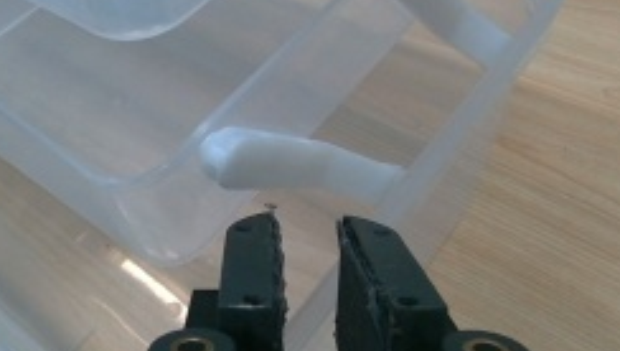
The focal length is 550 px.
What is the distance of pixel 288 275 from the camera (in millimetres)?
226

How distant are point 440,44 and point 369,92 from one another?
5.5 centimetres

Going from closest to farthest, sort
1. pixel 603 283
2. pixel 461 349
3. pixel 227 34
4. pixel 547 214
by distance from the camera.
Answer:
pixel 461 349
pixel 603 283
pixel 547 214
pixel 227 34

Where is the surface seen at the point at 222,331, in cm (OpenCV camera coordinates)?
(-1.2, 2.2, 7.4)

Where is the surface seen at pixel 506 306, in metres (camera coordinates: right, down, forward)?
(0.075, 0.051, 0.216)

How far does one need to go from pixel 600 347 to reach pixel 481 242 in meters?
0.057

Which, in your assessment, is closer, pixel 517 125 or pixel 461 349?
pixel 461 349

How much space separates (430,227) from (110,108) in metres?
0.181

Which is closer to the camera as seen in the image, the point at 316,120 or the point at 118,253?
the point at 118,253

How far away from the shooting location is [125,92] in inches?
11.83

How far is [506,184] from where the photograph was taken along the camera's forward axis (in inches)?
9.96

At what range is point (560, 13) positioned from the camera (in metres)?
0.326

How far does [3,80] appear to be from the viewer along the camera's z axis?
314 millimetres

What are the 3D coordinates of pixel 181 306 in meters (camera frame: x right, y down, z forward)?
(-0.053, 0.054, 0.219)

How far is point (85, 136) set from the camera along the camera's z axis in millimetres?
282

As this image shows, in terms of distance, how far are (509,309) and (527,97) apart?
0.118 metres

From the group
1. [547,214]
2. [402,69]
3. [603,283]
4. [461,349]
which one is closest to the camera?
[461,349]

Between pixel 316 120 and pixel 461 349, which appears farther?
pixel 316 120

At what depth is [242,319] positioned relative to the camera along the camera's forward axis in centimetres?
7.5

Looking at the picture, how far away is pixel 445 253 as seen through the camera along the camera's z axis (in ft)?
0.760

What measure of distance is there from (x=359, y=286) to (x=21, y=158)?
0.231m

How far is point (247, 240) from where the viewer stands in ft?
0.315
